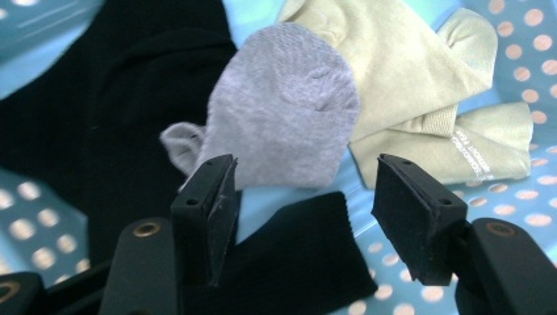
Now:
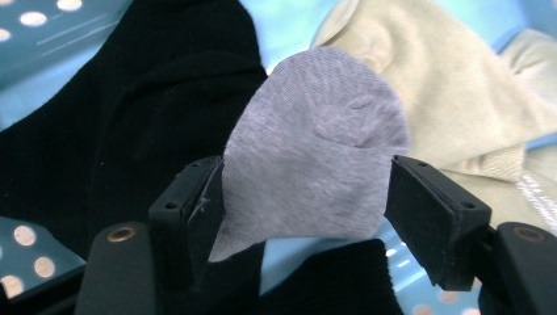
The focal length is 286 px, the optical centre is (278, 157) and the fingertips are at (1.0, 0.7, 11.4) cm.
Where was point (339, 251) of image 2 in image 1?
[306, 203]
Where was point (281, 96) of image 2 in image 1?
[253, 65]
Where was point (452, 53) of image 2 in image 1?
[396, 28]
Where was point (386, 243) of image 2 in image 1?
[346, 194]
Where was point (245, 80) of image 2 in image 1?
[217, 53]
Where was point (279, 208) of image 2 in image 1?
[253, 160]
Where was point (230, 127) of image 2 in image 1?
[207, 92]
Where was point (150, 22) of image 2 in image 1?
[131, 3]
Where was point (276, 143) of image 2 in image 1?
[250, 104]
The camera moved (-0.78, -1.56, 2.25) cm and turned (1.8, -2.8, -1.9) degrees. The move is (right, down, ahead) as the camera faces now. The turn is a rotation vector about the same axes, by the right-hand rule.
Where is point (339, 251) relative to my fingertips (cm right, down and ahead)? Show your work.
Match in image 1: (306, 203)
Lens distortion: small
With the camera's turn undone = (306, 203) rotated by (-1.8, 2.8, 1.9) degrees = (319, 214)
Parallax in y = 214 - 251 = -37 px
Pixels from centre = 214 - 157 = 57 px
Depth = (focal length * move down - pixels from centre * move ahead) / parallax = (286 * (-1.56) - 57 * 2.25) / (-37) = (-446.16 - 128.25) / (-37) = -574.41 / (-37) = 15.5 cm
Right of the camera = (x - centre x) * depth / focal length = (339 - 278) * 15.5 / 286 = 3.3 cm
Down from the camera = (y - centre y) * depth / focal length = (251 - 157) * 15.5 / 286 = 5.1 cm
Offset = (right, down, depth) - fingertips = (3.3, 5.1, 15.5) - (1.0, 0.7, 11.4) = (2.3, 4.4, 4.1) cm
Between the fingers? no
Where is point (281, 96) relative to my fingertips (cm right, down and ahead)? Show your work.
Match in image 1: (253, 65)
Lens distortion: small
With the camera's turn undone = (253, 65) rotated by (-1.8, 2.8, 1.9) degrees = (270, 75)
Parallax in y = 75 - 96 = -21 px
Pixels from centre = 75 - 157 = -82 px
Depth = (focal length * move down - pixels from centre * move ahead) / parallax = (286 * (-1.56) - (-82) * 2.25) / (-21) = (-446.16 - (-184.5)) / (-21) = -261.66 / (-21) = 12.5 cm
Right of the camera = (x - centre x) * depth / focal length = (281 - 278) * 12.5 / 286 = 0.1 cm
Down from the camera = (y - centre y) * depth / focal length = (96 - 157) * 12.5 / 286 = -2.7 cm
Offset = (right, down, depth) - fingertips = (0.1, -2.7, 12.5) - (1.0, 0.7, 11.4) = (-0.9, -3.4, 1.1) cm
Between the fingers? no
